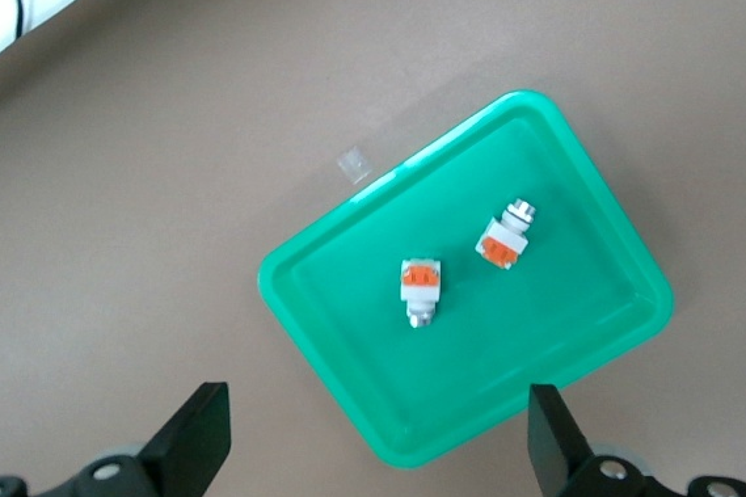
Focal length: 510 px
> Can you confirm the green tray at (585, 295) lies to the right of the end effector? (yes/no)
Yes
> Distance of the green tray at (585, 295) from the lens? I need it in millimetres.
493 mm
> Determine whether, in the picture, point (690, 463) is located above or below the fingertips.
Below
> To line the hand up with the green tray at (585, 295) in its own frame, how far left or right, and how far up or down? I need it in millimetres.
Right: 177 mm; down: 56 mm
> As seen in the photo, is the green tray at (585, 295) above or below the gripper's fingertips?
Above
